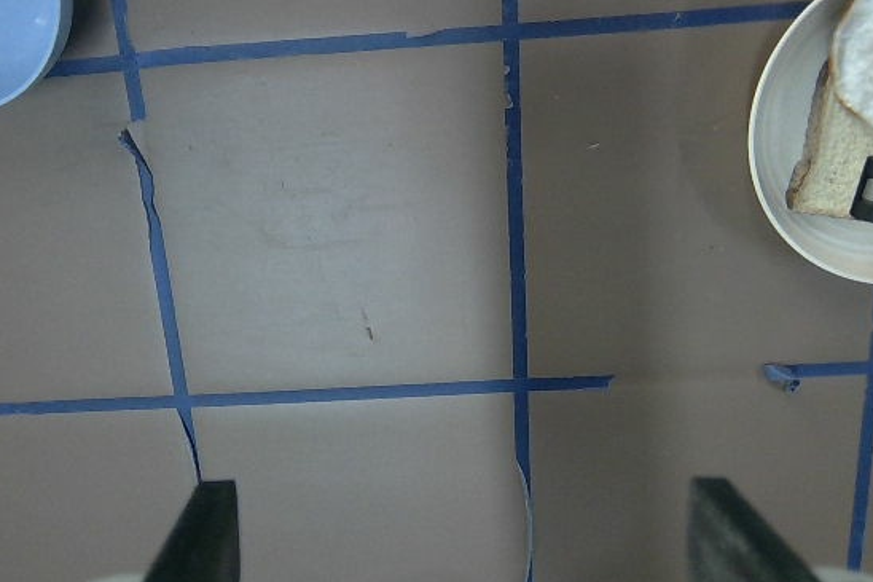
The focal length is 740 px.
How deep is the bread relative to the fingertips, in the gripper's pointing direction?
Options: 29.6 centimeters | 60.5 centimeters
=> 29.6 centimeters
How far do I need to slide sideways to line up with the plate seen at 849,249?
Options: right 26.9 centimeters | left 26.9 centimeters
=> right 26.9 centimeters
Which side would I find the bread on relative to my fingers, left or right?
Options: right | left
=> right
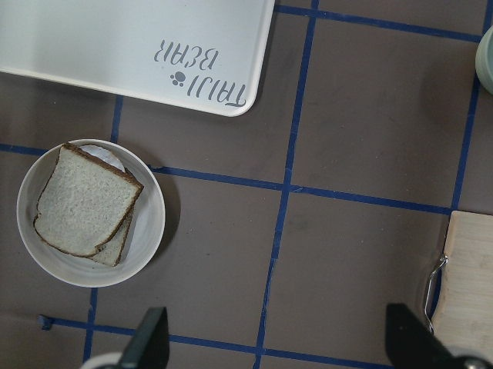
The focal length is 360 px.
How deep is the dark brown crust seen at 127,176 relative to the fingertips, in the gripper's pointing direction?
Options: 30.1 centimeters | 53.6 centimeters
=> 30.1 centimeters
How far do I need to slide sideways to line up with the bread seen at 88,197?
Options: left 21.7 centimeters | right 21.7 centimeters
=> left 21.7 centimeters
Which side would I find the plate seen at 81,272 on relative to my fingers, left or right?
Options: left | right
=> left
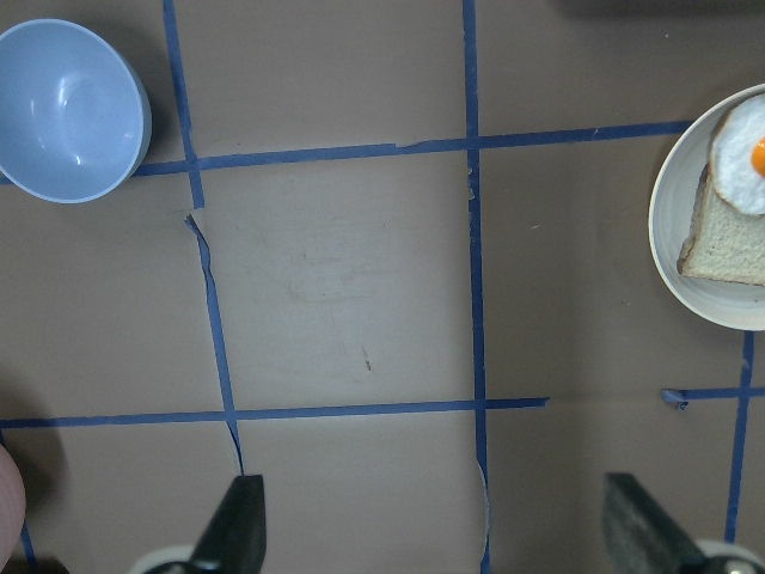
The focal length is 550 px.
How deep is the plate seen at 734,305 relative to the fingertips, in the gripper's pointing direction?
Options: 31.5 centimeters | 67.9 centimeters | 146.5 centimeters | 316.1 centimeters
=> 31.5 centimeters
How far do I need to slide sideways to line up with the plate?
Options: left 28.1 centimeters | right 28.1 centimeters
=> right 28.1 centimeters
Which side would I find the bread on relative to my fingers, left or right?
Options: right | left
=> right
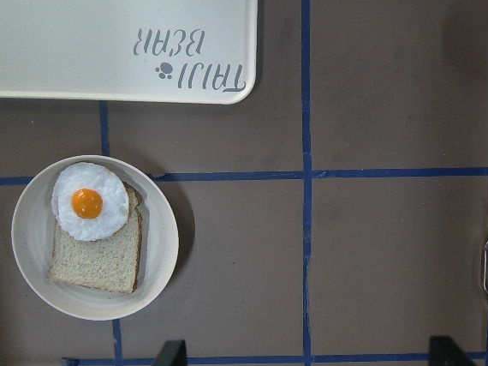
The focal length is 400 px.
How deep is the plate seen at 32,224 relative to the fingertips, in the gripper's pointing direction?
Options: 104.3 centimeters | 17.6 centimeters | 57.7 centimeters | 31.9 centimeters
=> 31.9 centimeters
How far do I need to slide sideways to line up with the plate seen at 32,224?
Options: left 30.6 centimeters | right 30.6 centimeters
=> left 30.6 centimeters
